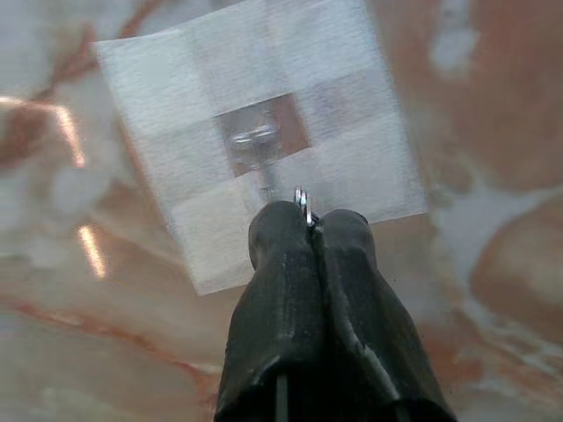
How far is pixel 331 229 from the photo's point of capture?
0.298 feet

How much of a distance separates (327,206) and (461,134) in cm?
5.8

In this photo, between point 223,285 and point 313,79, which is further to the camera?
point 223,285

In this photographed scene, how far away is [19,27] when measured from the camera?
0.431ft

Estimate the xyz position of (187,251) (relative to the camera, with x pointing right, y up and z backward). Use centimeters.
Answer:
(-4.3, -1.7, -15.3)

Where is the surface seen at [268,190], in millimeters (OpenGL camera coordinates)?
(-7, 9, -144)

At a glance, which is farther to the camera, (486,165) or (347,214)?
(486,165)

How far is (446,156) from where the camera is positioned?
138 millimetres

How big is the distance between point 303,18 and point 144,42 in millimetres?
59

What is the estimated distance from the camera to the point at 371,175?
0.461ft

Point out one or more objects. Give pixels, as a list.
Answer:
- small metal ring [303,205]

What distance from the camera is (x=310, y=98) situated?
5.25 inches

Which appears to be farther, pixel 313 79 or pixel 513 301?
pixel 513 301

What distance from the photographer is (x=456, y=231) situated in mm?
146

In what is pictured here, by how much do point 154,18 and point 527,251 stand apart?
0.572ft

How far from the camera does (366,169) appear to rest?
0.459 feet

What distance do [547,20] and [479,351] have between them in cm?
13.6

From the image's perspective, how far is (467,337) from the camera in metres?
0.160
